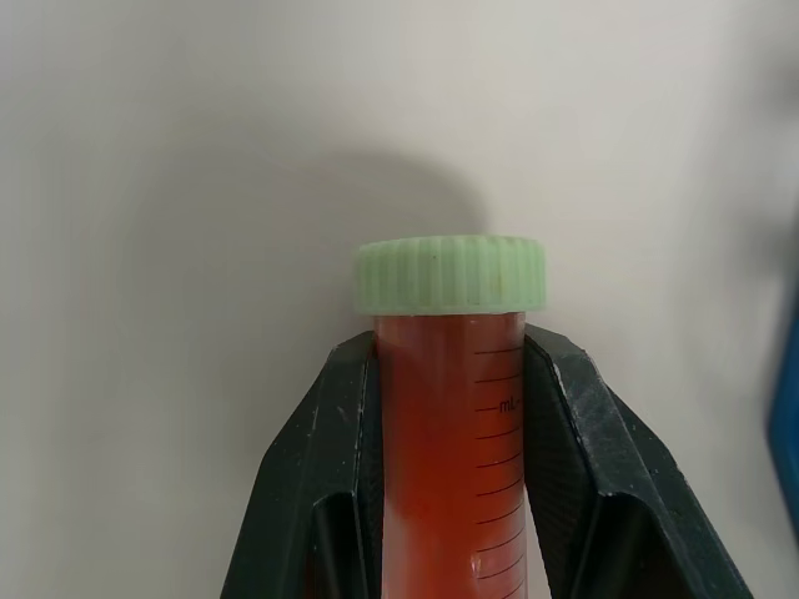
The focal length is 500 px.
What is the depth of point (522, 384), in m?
0.09
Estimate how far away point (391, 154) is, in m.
0.10
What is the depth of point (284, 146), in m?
0.10
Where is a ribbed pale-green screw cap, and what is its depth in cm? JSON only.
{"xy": [458, 273], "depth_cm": 7.7}
